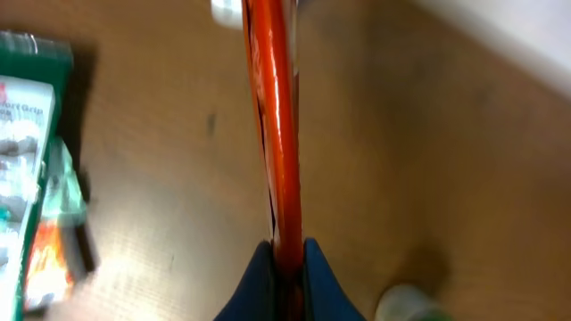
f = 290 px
1. I want to know how far the spot at [125, 304] is from the camera.
a: 12.7 in
b: 22.8 in
a
2. I want to know how far the spot at [113, 237] is from the camera.
a: 12.6 in
b: 6.6 in
a
3. I want to know how far the spot at [194, 128] is from the camera.
a: 22.8 in
b: 12.8 in
c: 7.2 in
b
4. I want to know how far the spot at [517, 123] is from the camera.
a: 8.8 in
b: 14.8 in
b
5. I want to know how far the spot at [87, 54] is from the camera.
a: 8.1 in
b: 3.6 in
c: 12.2 in
d: 5.4 in
c
6. I want to know how far the spot at [179, 124] is from the camera.
a: 12.7 in
b: 23.7 in
a
